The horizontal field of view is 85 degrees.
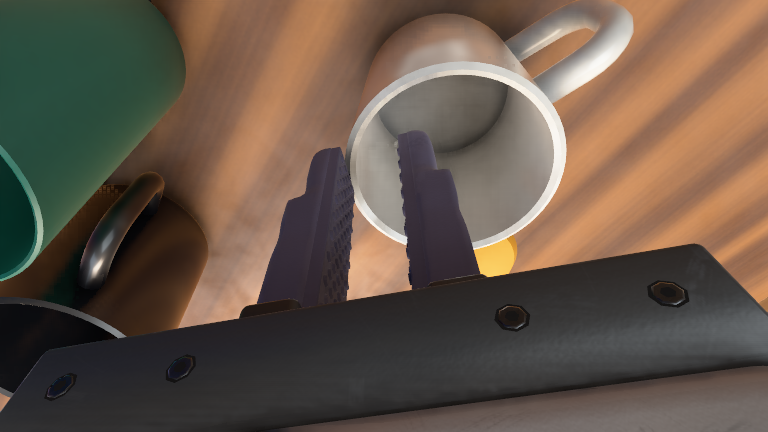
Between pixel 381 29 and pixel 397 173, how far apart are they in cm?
6.8

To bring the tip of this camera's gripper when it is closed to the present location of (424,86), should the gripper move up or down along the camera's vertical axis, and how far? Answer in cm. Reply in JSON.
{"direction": "up", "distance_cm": 4.5}

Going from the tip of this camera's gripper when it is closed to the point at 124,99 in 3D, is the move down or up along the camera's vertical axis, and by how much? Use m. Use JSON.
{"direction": "up", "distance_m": 0.023}

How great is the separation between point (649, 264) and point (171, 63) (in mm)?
200

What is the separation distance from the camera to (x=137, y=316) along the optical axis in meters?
0.194

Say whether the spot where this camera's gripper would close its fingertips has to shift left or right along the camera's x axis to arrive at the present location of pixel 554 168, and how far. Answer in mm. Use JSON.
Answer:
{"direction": "right", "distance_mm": 63}

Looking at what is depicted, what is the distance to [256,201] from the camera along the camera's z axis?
0.256m

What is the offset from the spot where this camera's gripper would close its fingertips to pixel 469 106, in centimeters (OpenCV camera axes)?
(4.7, -3.7, 6.2)

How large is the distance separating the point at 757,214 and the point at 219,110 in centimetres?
33.2

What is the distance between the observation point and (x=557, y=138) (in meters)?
0.141

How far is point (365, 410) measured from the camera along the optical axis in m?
0.053

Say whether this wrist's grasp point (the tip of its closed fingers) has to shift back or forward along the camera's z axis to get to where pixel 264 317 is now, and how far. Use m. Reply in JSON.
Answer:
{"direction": "back", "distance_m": 0.082}

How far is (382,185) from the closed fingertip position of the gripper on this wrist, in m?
0.033

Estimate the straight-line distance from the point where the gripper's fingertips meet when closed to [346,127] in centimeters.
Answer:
8.4

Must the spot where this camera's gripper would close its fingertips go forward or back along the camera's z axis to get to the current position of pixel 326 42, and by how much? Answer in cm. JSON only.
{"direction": "forward", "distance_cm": 5.1}

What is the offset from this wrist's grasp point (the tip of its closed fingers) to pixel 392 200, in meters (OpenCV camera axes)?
(0.007, 0.012, 0.031)

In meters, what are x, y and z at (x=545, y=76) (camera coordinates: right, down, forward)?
(0.054, -0.047, 0.141)

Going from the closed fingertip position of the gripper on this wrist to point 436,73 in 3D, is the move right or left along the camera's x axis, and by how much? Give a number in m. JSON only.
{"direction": "right", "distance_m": 0.019}

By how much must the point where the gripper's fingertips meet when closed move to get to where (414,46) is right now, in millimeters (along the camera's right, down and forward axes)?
(14, -43, 2)

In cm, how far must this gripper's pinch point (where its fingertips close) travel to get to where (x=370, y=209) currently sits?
2.0
